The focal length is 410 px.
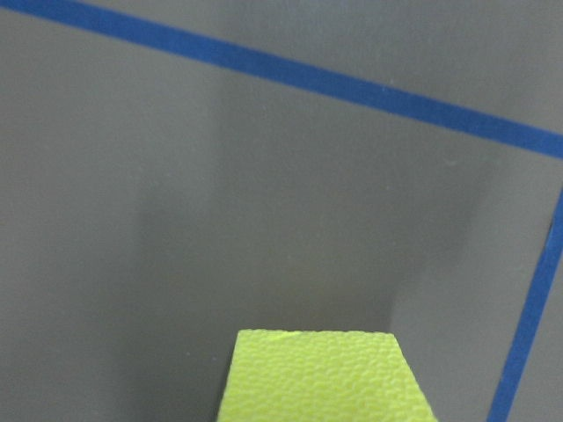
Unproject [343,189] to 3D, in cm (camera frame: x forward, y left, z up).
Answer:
(18.0, -2.7, 0.9)

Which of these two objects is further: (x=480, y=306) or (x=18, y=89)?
(x=480, y=306)

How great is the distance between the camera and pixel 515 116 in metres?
0.180

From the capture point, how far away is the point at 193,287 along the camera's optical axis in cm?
18.3

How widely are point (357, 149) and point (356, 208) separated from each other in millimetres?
27

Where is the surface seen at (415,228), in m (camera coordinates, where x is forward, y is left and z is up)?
(0.185, -0.061, -0.008)

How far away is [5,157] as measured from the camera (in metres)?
0.171

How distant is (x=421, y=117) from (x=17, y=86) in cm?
17.1

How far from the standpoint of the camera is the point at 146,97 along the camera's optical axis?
0.559 feet

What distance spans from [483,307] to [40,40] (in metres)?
0.227

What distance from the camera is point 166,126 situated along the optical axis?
173 mm

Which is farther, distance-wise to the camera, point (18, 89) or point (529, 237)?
point (529, 237)

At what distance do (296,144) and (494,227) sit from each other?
0.325 ft

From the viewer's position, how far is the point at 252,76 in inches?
6.76

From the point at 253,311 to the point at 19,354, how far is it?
10.8cm

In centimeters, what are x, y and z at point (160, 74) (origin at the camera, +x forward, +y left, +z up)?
(16.9, 5.1, 5.7)

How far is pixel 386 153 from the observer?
0.588 ft

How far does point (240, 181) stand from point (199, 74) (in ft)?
0.158

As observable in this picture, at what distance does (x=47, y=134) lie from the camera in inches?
6.71

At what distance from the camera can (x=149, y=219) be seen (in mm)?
178
